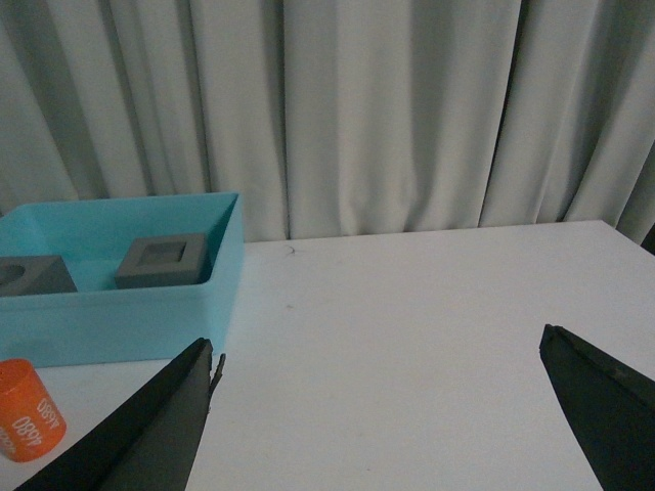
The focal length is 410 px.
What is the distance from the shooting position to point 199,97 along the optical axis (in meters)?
0.553

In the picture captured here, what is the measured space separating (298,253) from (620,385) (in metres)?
0.573

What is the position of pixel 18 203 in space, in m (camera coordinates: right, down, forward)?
(-0.460, -0.071, 0.601)

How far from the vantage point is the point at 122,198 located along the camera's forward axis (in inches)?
23.24

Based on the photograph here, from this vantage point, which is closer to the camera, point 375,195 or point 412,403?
point 412,403

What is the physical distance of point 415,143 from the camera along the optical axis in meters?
0.620

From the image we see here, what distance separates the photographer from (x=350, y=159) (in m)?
0.606

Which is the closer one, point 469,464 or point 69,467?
point 69,467

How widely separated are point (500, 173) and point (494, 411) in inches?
15.16

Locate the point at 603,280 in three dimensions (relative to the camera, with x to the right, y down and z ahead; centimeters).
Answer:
(38.3, 4.2, 56.3)

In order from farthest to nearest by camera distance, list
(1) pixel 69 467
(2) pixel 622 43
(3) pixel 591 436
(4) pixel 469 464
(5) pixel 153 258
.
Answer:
(2) pixel 622 43, (5) pixel 153 258, (4) pixel 469 464, (3) pixel 591 436, (1) pixel 69 467

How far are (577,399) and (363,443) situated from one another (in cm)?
31.1

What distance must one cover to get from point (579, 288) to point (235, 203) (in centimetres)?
49.4

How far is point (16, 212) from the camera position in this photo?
1.850ft

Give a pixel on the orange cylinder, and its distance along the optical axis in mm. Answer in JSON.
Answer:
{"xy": [25, 411], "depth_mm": 332}

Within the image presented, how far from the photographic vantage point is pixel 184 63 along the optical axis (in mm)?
520

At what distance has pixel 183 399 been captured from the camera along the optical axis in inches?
3.26

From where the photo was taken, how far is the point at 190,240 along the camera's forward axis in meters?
0.513
